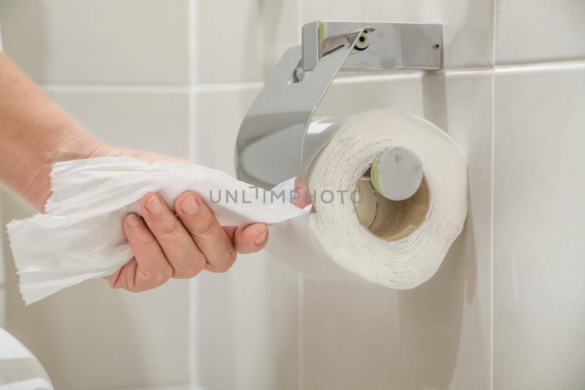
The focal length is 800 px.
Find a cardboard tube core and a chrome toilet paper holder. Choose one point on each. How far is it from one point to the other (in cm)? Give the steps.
Cardboard tube core: at (392, 211), depth ≈ 48.9 cm
Chrome toilet paper holder: at (310, 80), depth ≈ 45.3 cm
Offset in the image plane ≈ 9.0 cm
Depth offset = 48.9 - 45.3 = 3.6 cm
Total distance = sqrt(offset in the image plane^2 + depth offset^2) = sqrt(9.0^2 + 3.6^2) = 9.7 cm
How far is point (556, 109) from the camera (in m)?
0.428
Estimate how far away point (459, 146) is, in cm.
48.2
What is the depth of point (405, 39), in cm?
47.9
